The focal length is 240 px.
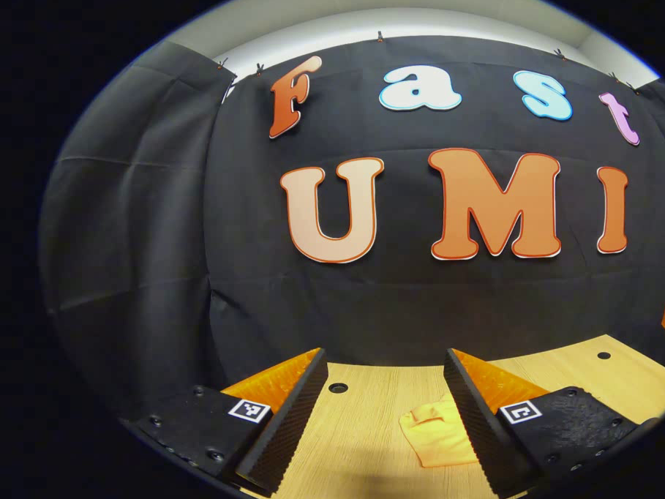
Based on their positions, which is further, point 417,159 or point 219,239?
point 219,239

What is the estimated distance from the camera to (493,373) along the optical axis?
8.6 centimetres

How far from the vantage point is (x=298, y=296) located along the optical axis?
2.428 ft

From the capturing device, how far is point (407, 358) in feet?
2.067

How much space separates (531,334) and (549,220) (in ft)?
1.314

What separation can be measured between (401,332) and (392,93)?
82.6 cm

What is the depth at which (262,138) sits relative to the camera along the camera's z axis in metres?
0.753

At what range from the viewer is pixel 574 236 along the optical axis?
0.376 meters

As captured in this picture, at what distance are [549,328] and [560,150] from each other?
2.068 ft

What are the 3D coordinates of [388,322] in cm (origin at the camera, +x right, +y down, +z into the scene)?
(15.5, 24.3, 63.9)

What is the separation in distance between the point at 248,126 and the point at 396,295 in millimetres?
856

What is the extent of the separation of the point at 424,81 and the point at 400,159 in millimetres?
326

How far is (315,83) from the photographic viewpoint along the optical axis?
2.106 feet

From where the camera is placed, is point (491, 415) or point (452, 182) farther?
point (452, 182)

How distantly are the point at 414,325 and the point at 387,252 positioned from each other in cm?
25.6

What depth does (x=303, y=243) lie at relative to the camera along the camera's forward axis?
0.723 metres

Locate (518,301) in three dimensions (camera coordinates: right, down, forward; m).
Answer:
(0.501, 0.164, 0.479)

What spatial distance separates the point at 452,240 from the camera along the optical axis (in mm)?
534

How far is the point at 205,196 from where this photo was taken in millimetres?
697

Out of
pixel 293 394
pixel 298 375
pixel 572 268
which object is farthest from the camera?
pixel 572 268

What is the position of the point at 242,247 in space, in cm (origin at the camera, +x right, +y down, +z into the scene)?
(-29.8, -0.8, 73.1)

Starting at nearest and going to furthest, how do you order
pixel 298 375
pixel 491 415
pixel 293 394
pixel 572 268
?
pixel 491 415 → pixel 293 394 → pixel 298 375 → pixel 572 268

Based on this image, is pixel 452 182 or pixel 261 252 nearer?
pixel 452 182
